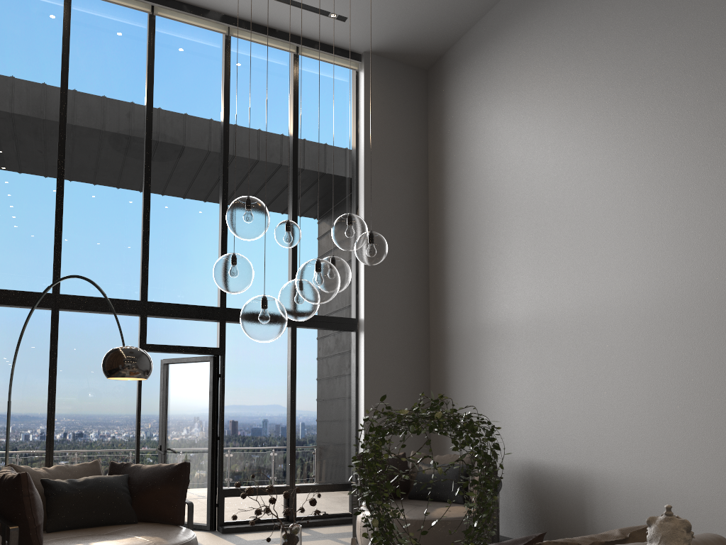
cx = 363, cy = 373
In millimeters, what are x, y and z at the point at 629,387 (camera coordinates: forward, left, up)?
(5236, -2246, -120)

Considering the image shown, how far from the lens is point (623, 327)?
17.4ft

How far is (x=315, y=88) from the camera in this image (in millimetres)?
7917

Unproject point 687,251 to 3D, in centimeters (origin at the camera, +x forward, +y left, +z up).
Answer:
(479, -250, 94)

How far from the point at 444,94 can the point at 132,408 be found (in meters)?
5.46

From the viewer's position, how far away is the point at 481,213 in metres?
7.19

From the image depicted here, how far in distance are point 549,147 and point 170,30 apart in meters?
4.53

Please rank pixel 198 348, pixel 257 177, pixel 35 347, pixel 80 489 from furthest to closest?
1. pixel 257 177
2. pixel 198 348
3. pixel 35 347
4. pixel 80 489

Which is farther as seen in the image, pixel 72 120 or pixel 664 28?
pixel 72 120

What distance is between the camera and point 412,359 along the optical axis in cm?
796

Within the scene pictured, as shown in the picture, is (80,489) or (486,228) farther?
(486,228)

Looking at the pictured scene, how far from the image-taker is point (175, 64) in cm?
715

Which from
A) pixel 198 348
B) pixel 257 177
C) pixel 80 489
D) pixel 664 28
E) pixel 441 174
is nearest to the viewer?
pixel 80 489

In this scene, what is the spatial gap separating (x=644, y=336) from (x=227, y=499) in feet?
15.2

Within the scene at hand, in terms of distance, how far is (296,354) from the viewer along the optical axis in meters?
7.55

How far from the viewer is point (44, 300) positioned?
20.6 ft

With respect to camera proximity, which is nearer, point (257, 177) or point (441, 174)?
point (257, 177)

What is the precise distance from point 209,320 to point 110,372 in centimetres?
308

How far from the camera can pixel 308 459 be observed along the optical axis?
24.7 feet

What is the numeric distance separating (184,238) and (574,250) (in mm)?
4216

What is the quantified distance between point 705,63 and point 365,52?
4.52 meters

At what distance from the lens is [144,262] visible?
6742mm

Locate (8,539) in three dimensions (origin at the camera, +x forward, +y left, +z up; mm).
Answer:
(3863, 2204, -1033)
